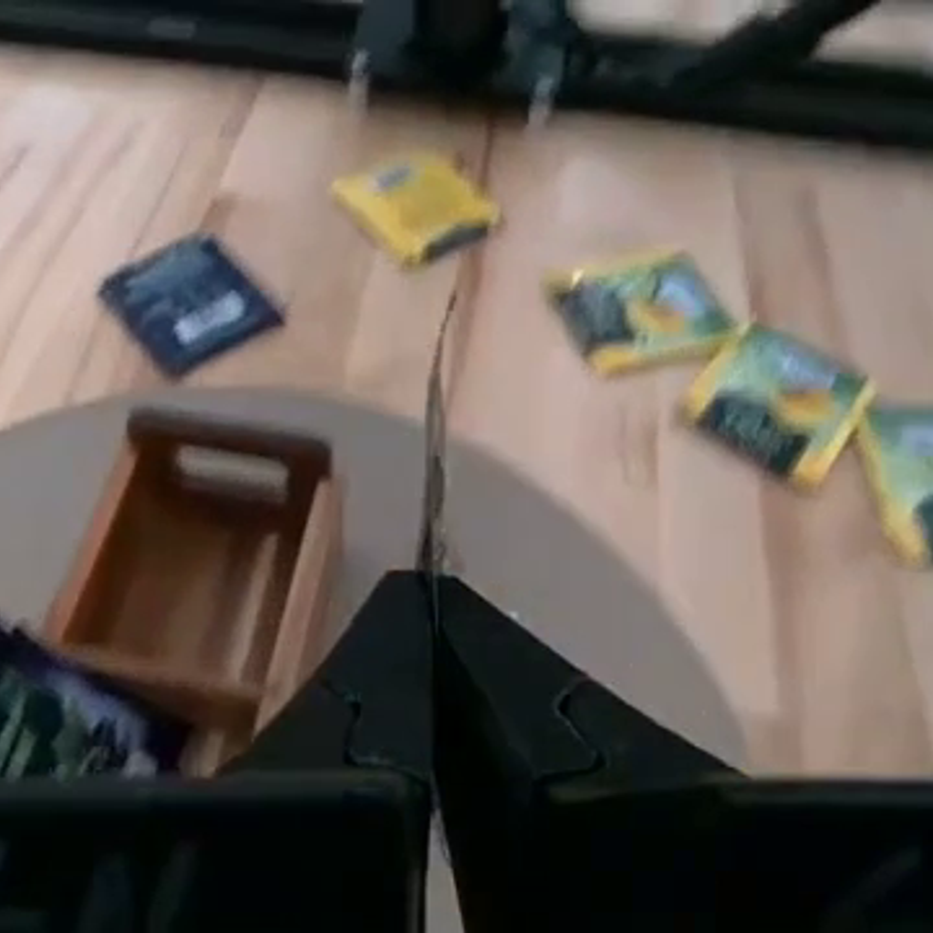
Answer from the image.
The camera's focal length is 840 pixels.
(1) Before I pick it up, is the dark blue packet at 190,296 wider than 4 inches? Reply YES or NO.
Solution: NO
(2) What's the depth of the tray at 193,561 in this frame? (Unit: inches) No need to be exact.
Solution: 12 inches
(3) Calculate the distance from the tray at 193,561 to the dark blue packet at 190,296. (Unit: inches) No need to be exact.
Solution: 6 inches
